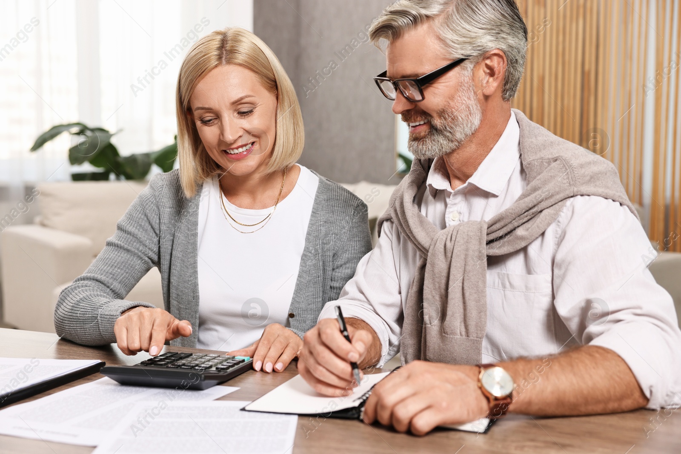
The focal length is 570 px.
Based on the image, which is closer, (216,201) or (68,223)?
(216,201)

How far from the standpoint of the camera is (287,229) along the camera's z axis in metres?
1.57

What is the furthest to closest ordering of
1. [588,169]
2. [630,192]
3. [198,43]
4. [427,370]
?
[630,192], [198,43], [588,169], [427,370]

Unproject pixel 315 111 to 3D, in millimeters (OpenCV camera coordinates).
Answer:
(-202, -918, 4574)

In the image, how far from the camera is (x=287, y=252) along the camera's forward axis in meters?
1.55

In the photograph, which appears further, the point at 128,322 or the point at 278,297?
the point at 278,297

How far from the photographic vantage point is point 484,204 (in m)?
1.26

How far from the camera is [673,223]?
128 inches

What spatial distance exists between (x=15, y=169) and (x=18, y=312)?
0.98 meters

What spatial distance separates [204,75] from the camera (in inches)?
58.2

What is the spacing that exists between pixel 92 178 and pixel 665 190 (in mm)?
3691

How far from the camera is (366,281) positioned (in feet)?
4.43

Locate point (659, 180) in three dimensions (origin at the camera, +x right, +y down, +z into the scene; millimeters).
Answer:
(1823, -267, 3279)

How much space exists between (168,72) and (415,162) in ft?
11.2

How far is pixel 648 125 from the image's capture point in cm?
329

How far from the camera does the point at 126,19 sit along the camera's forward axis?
407 centimetres

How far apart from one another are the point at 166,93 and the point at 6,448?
3913 mm

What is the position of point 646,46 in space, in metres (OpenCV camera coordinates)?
(1.70, -1.00, 3.20)

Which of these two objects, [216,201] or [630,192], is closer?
[216,201]

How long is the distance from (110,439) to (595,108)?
133 inches

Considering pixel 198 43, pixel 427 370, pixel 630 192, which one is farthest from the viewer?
pixel 630 192

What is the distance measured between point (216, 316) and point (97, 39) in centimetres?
319

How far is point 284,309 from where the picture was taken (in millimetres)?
1513
